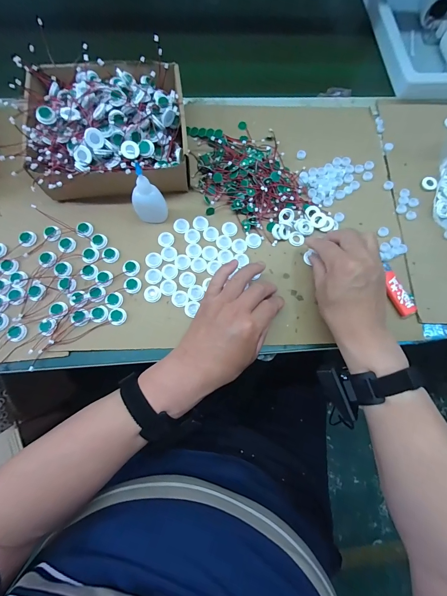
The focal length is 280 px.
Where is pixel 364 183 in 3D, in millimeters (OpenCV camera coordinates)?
(229, -187, 456)

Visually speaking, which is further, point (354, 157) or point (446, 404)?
point (446, 404)

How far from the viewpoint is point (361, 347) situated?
0.32 metres

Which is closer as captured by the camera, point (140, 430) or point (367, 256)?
point (140, 430)

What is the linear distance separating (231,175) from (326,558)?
587 mm

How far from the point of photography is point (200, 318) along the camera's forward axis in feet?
1.12

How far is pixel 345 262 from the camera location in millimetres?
323

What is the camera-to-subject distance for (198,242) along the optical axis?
1.351 ft

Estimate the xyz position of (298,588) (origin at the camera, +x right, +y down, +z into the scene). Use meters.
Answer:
(0.073, 0.284, 0.274)

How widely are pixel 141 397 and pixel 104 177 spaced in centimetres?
33.5

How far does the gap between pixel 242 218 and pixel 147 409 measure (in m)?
0.29

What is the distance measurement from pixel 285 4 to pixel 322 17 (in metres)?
0.10

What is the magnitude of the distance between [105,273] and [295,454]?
0.43 m

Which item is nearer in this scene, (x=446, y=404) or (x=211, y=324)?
(x=211, y=324)

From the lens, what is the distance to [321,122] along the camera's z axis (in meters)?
0.49

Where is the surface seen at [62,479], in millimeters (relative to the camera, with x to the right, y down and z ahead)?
(-157, 177, 273)

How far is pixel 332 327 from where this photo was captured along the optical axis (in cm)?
34.2

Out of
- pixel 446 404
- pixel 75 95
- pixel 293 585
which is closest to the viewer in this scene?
pixel 293 585

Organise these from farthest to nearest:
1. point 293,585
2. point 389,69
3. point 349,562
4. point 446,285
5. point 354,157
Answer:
point 349,562
point 389,69
point 354,157
point 446,285
point 293,585

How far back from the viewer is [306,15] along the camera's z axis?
0.69 meters

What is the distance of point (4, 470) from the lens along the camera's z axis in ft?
0.87

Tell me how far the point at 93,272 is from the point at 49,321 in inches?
3.27

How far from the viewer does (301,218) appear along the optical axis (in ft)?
1.39
